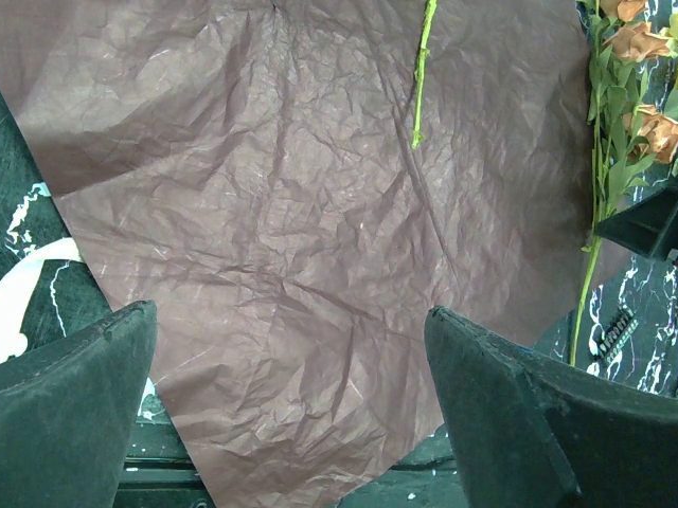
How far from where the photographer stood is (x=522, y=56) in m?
0.469

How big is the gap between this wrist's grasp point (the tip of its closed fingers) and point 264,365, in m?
0.207

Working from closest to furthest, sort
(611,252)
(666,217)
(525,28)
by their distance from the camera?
(666,217) → (525,28) → (611,252)

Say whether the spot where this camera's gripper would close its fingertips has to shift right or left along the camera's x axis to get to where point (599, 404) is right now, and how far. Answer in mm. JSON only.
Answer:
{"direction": "right", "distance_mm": 56}

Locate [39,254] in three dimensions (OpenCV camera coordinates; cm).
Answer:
(-18.5, 0.0, 26.5)

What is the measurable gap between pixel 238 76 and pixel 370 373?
25.5cm

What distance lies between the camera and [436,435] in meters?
0.430

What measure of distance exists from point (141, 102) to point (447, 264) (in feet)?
0.940

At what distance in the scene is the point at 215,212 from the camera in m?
0.320

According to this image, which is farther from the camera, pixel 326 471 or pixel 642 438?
pixel 326 471

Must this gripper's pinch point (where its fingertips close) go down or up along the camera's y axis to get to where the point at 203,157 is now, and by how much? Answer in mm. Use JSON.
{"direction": "up", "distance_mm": 87}

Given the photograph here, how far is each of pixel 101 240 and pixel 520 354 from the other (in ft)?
0.869

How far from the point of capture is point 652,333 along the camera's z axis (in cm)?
59.3

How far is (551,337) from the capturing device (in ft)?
1.642

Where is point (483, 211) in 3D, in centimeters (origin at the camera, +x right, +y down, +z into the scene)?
(13.6, -4.1, 44.8)

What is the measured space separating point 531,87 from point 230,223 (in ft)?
1.120

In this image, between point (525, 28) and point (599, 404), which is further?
point (525, 28)

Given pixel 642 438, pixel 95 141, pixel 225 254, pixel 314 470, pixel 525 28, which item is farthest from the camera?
pixel 525 28

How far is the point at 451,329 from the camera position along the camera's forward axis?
5.03 inches

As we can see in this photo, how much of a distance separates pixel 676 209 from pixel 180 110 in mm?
406

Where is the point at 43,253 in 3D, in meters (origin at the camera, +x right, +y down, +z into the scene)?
(-0.183, 0.000, 0.266)

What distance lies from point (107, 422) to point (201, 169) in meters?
0.235

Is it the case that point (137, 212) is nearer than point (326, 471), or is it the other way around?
point (137, 212)

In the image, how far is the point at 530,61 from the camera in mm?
475

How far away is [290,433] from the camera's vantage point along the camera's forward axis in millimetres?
349

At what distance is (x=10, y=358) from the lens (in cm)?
25.8

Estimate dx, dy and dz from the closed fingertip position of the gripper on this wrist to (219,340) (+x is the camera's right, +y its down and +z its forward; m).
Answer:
(-0.070, 0.043, 0.175)
